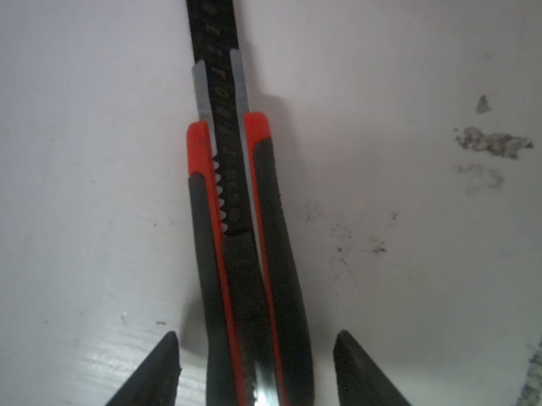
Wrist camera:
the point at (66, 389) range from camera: 0.097 meters.
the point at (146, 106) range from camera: 0.093 meters.
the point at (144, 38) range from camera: 0.091 meters.
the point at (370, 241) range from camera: 0.103 meters.
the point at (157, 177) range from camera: 0.095 meters.
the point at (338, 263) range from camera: 0.103 meters.
